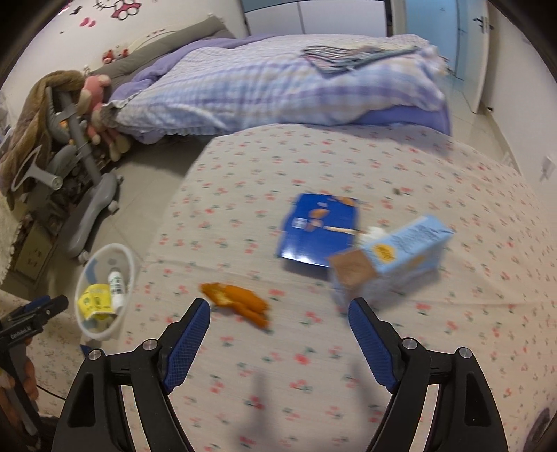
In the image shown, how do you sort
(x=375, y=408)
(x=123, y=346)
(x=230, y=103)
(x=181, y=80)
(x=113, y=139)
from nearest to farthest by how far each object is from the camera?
(x=375, y=408) < (x=123, y=346) < (x=230, y=103) < (x=181, y=80) < (x=113, y=139)

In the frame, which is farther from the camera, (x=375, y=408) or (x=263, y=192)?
(x=263, y=192)

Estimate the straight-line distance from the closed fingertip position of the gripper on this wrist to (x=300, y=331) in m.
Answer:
0.077

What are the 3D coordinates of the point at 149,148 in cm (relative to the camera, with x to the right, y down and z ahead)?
(-91.5, -67.4, 119.2)

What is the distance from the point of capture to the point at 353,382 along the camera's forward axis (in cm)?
15.5

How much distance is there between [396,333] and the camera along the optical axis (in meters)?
0.076

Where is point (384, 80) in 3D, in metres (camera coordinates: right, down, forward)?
(0.160, -0.253, 0.229)

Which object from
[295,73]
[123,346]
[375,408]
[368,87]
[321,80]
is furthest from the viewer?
[295,73]

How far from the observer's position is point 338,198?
0.235 meters

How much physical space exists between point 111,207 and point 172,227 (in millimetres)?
943

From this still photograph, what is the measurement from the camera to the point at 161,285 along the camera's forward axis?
0.246m

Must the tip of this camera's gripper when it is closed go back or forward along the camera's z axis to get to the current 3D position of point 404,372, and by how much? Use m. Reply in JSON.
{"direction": "back", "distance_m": 0.073}

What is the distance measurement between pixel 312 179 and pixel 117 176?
1.414 meters

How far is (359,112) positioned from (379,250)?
0.912 ft

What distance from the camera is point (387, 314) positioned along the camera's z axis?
18.0 centimetres

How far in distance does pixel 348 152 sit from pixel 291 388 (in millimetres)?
323

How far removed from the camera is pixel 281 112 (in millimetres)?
376

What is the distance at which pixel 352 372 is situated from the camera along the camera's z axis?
16.0 cm

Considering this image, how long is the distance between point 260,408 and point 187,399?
0.259ft

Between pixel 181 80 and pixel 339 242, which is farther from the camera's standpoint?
pixel 181 80

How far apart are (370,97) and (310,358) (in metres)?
0.367

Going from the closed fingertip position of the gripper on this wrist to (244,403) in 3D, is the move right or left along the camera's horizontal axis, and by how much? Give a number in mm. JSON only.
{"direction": "left", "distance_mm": 34}

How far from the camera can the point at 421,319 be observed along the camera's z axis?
0.554 ft

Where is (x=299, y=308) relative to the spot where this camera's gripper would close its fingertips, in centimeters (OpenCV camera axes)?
(1.7, 2.5, 7.2)

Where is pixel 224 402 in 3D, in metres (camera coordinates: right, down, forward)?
(-0.054, 0.151, 0.161)

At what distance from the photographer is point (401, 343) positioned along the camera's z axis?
70 millimetres

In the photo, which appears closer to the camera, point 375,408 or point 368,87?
point 375,408
